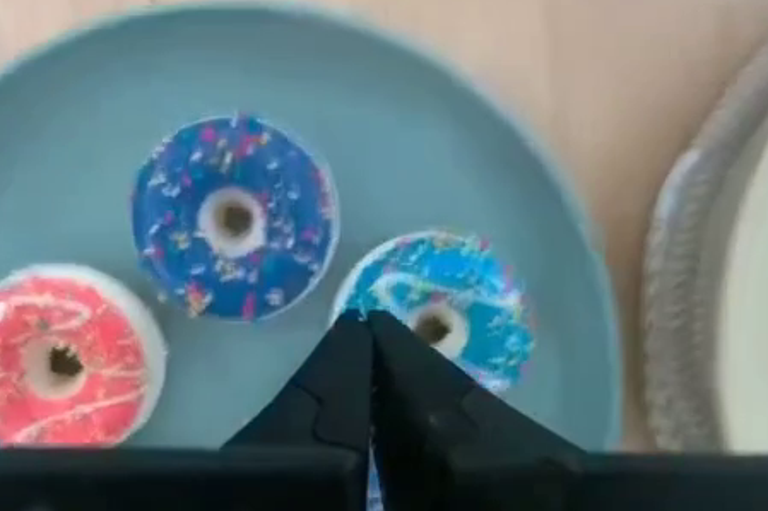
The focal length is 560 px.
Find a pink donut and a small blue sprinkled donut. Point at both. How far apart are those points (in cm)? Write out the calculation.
Pink donut: at (62, 351), depth ≈ 12.7 cm
Small blue sprinkled donut: at (233, 192), depth ≈ 12.4 cm
Difference in the image plane ≈ 5.4 cm
Depth difference = 12.7 - 12.4 = 0.3 cm
Distance = √(difference in the image plane² + depth difference²) = √(5.4² + 0.3²) = 5.4 cm
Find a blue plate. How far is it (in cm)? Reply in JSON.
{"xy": [9, 200], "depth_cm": 13.3}
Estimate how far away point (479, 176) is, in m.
0.135
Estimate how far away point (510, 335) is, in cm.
12.7
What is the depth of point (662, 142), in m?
0.145
